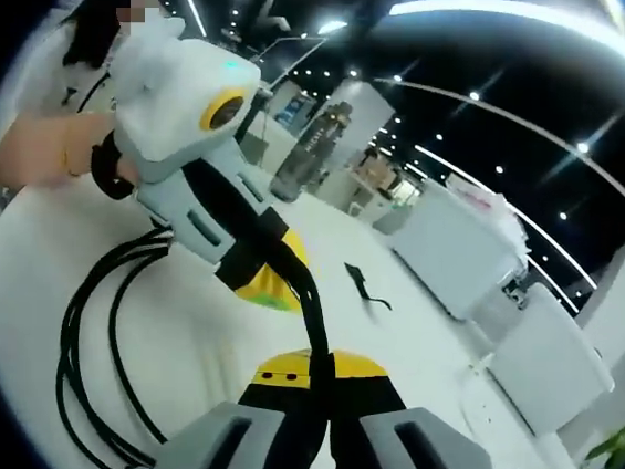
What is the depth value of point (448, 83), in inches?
103.7 inches.
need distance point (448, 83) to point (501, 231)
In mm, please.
3584 millimeters.
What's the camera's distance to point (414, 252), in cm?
70.0 centimeters.
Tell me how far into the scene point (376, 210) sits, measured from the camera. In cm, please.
281.2 centimeters.
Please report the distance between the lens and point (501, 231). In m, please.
0.469 meters.
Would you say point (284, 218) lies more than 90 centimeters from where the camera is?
No.
